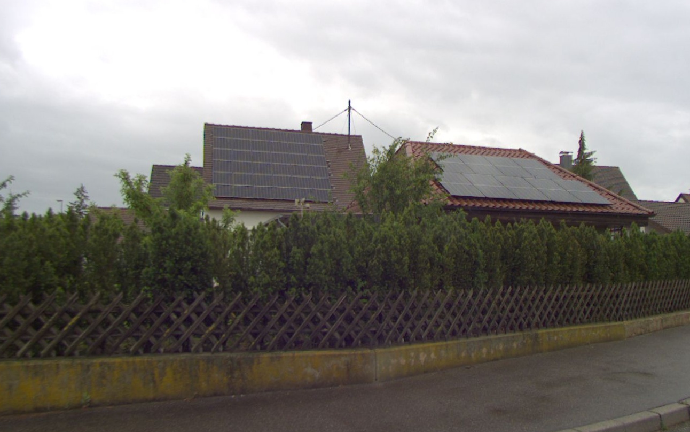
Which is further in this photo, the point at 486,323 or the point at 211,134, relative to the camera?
the point at 211,134

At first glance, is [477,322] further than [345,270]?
Yes

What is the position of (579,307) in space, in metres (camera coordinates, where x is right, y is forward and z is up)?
(3.41, 7.71, -1.28)

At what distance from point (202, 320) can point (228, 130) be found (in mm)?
25756

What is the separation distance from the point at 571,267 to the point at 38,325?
23.5 ft

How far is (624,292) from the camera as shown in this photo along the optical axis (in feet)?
27.8

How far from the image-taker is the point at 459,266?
6881 millimetres

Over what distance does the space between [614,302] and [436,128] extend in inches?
168

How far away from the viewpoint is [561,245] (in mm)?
8092

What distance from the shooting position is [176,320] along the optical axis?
5.06 meters

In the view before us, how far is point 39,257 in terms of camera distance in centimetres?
473

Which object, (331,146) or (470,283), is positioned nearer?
(470,283)

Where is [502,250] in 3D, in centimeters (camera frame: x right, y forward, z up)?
(220, 742, -46)

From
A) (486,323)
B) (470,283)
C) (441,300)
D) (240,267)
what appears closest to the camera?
(240,267)

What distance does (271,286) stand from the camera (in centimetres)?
544

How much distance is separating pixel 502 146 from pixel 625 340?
40.5 feet

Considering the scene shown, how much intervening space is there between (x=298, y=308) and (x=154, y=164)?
47.8 m

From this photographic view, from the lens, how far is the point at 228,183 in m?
27.5

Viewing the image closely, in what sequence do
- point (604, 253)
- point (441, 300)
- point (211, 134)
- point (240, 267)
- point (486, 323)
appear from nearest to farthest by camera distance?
point (240, 267) → point (441, 300) → point (486, 323) → point (604, 253) → point (211, 134)

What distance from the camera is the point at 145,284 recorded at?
16.7 ft

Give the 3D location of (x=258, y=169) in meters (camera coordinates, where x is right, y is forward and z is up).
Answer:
(-4.65, 28.65, 2.43)

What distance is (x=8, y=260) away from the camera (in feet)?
14.6

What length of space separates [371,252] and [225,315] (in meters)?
1.83
